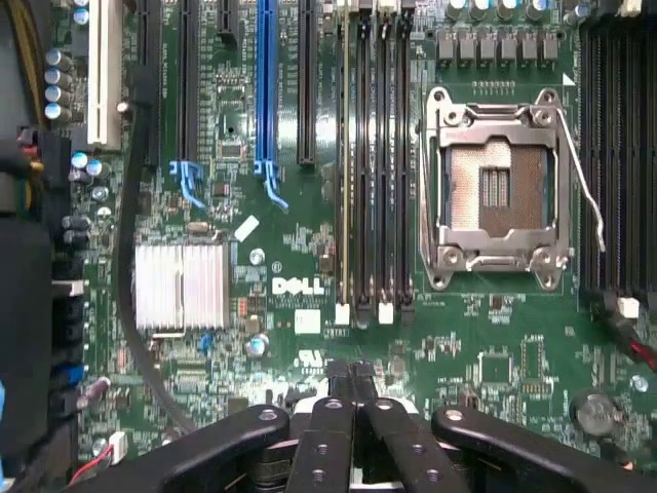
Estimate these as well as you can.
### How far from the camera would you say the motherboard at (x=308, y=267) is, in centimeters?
Roughly 20.7 centimeters.

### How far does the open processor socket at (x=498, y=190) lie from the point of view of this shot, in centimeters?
The camera is 20.3 centimeters from the open processor socket at (x=498, y=190).

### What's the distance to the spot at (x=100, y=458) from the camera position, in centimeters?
20.1 centimeters, roughly.

